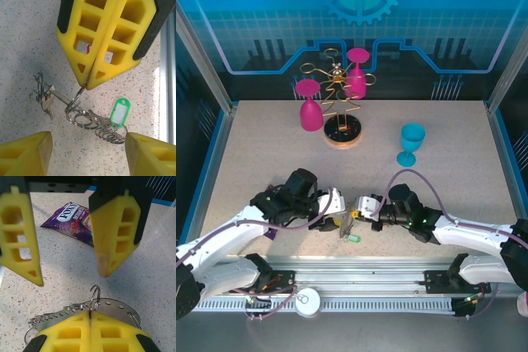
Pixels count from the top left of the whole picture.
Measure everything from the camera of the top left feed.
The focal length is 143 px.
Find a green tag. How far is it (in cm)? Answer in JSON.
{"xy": [119, 112], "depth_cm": 22.1}
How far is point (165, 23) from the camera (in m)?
0.265
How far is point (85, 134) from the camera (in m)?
0.217
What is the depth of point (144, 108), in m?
0.220
